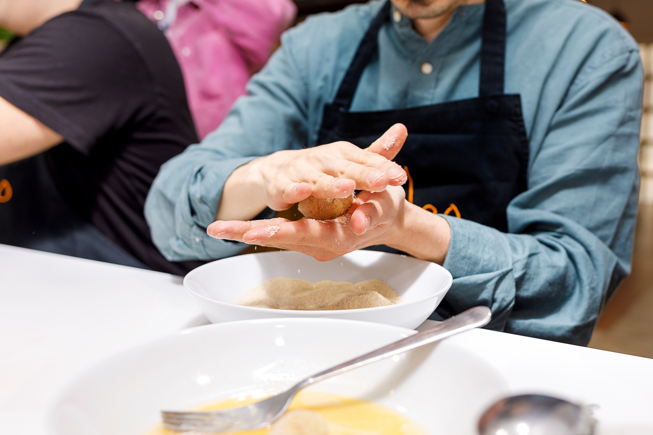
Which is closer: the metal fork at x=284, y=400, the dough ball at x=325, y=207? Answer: The metal fork
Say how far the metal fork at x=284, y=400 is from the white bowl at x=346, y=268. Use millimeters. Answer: Roughly 195 mm
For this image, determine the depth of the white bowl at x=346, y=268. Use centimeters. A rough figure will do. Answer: Roughly 56 cm
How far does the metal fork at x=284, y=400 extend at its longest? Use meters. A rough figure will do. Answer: Roughly 0.21 m
